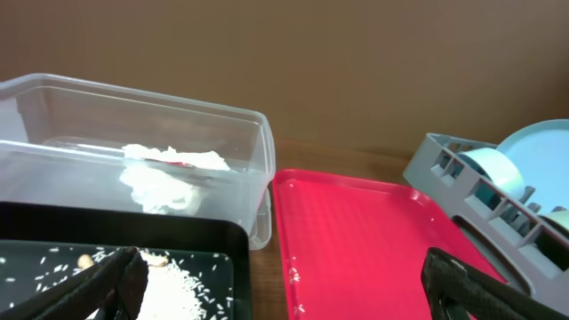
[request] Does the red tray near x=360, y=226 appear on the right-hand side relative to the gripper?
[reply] Yes
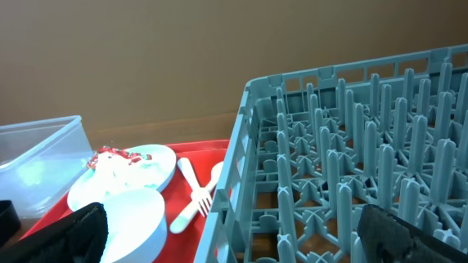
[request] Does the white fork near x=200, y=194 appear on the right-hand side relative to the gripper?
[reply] No
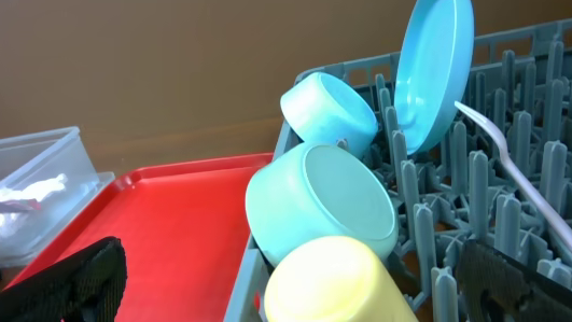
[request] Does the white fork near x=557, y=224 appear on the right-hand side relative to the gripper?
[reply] Yes
